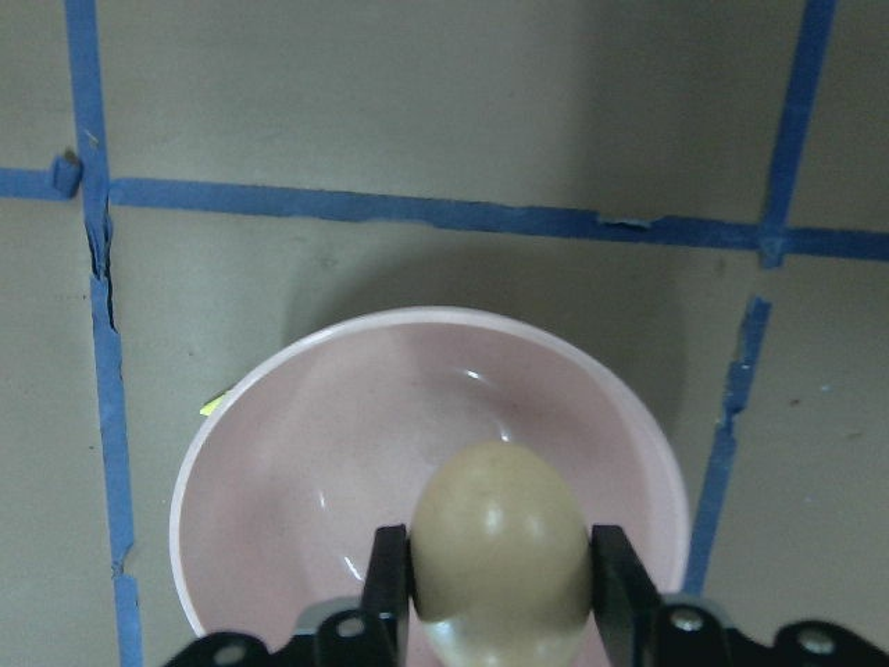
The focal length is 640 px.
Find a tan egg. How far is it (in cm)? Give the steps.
Pixel: (500, 550)
Endpoints: (411, 553), (589, 553)
Size in the image = 589 - 411 = 178 px
Real size ≈ 3.9 cm
Depth = focal length × real size / size in the image = 640 × 3.9 / 178 = 14.0 cm
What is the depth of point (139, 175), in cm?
24.3
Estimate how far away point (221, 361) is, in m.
0.263
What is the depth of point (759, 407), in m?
0.264
